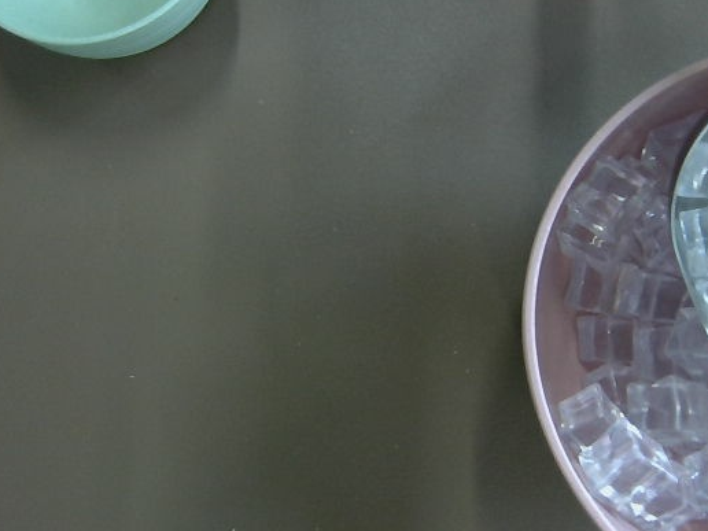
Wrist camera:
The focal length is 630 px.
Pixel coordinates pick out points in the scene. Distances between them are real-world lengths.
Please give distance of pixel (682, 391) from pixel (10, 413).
~31.1 centimeters.

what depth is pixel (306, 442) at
~31.0 centimeters.

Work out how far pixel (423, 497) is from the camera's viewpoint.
~30.4 centimeters.

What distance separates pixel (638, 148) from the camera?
~24.8 centimeters.

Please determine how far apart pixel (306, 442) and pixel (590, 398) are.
~13.3 centimeters.

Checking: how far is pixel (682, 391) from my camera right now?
~24.8 centimeters.

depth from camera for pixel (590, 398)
~26.0 centimeters.

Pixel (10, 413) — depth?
~31.9 centimeters.

